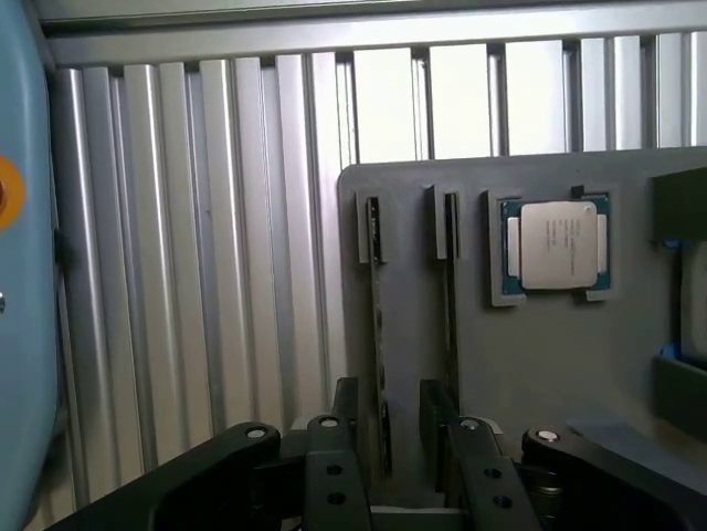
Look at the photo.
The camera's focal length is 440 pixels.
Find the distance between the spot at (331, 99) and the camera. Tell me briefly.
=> The scene depth at the spot at (331, 99) is 9.1 inches.
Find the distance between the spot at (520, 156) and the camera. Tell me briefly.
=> The scene depth at the spot at (520, 156) is 8.8 inches.
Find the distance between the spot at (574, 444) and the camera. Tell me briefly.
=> The scene depth at the spot at (574, 444) is 3.8 inches.
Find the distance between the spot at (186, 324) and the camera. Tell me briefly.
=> The scene depth at the spot at (186, 324) is 9.4 inches.
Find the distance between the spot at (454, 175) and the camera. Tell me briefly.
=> The scene depth at the spot at (454, 175) is 8.8 inches.
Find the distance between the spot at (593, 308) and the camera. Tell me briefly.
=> The scene depth at the spot at (593, 308) is 9.0 inches.
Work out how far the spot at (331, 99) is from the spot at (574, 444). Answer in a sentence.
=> The 3D distance between the spot at (331, 99) and the spot at (574, 444) comes to 7.7 inches.
